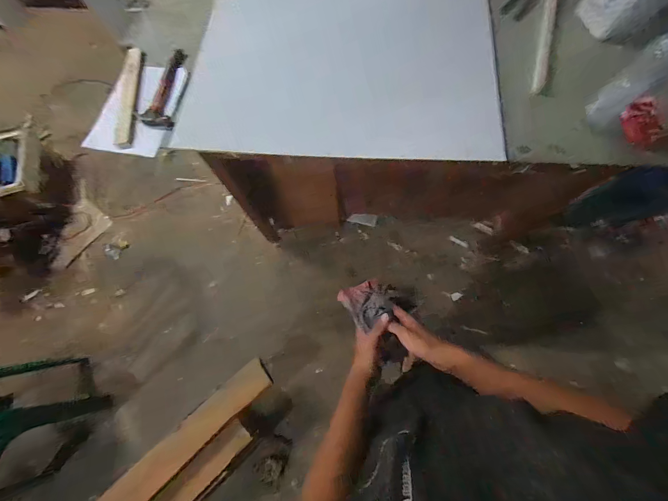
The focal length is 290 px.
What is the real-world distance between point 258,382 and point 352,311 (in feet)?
2.765

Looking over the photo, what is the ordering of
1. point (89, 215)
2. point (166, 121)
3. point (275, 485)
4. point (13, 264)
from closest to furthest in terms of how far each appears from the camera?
point (166, 121)
point (275, 485)
point (13, 264)
point (89, 215)

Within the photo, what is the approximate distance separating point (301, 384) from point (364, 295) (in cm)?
91.3

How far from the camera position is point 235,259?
4.872 feet

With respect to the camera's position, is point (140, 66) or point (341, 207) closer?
point (140, 66)

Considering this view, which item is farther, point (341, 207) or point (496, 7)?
point (341, 207)

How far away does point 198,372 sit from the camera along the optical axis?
1.365 meters

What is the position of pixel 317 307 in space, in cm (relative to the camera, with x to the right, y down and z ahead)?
(-8.0, 28.2, 142.0)

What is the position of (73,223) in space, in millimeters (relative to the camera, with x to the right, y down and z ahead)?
(-1375, -143, 1509)

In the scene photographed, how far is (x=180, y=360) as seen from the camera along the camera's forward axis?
132.7 cm

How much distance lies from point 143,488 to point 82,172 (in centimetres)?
174.2

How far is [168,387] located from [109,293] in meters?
0.588

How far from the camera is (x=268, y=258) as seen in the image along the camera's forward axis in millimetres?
1400

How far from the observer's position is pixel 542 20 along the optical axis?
0.762 metres

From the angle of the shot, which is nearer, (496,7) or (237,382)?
(496,7)

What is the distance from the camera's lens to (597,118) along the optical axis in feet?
2.202

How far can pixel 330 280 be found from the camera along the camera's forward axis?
1456mm

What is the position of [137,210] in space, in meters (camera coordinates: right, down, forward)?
(-1.050, -0.216, 1.530)

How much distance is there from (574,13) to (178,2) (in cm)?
118.6

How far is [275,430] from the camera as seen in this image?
47.07 inches

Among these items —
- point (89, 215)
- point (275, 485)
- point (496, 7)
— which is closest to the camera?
point (496, 7)

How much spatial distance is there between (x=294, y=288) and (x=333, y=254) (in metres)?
0.261

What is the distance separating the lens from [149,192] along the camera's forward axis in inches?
63.39
